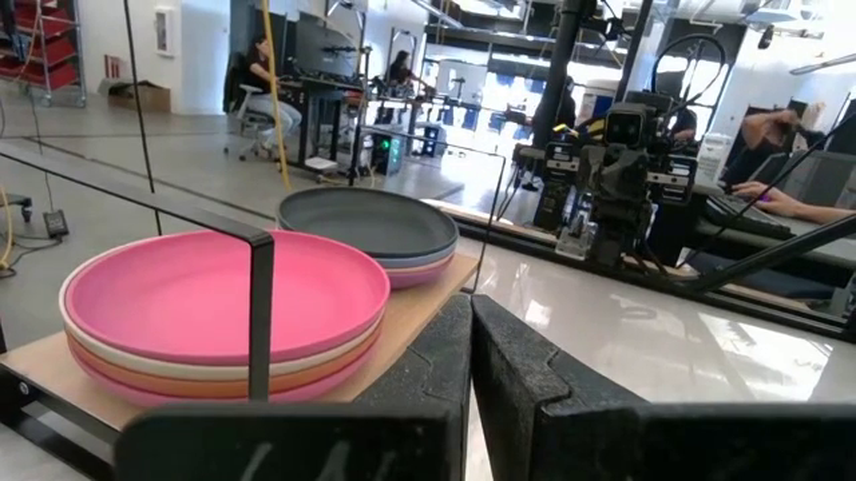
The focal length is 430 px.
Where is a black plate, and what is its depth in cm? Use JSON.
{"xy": [379, 221], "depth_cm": 51.0}
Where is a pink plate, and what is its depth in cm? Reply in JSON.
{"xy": [158, 294], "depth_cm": 27.5}
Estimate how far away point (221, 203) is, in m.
3.019
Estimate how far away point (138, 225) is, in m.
2.462
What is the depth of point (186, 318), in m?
0.266
